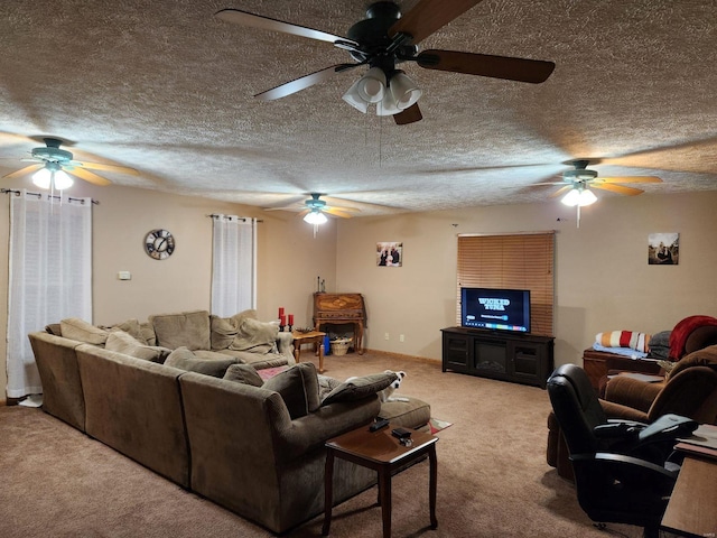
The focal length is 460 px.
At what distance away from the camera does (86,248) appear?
529cm

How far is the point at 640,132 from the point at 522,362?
353cm

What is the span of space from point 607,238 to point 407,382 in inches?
123

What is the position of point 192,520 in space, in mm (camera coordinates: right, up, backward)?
(-971, -1468, -2699)

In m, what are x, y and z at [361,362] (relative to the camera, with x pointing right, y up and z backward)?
(0.04, -1.46, -7.23)

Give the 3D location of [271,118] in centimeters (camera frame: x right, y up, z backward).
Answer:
(-57, 99, -305)

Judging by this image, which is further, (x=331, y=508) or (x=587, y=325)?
(x=587, y=325)

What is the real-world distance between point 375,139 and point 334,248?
5.14m

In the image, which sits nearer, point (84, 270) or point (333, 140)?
point (333, 140)

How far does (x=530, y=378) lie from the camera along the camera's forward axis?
590 cm

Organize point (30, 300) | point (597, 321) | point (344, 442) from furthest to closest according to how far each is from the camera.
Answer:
point (597, 321) → point (30, 300) → point (344, 442)

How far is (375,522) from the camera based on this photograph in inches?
106

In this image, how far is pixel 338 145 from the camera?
3.68 meters

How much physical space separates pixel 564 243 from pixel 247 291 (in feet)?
15.0

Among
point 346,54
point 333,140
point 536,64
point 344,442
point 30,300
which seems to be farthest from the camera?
point 30,300

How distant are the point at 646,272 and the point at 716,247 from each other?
727 mm

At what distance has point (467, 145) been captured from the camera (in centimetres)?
360

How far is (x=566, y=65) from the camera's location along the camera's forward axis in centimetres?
222

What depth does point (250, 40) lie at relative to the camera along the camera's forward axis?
201cm

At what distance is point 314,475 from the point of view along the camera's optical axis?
2.69 meters

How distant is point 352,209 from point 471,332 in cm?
238

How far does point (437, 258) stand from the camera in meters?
7.30

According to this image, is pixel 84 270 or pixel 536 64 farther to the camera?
pixel 84 270
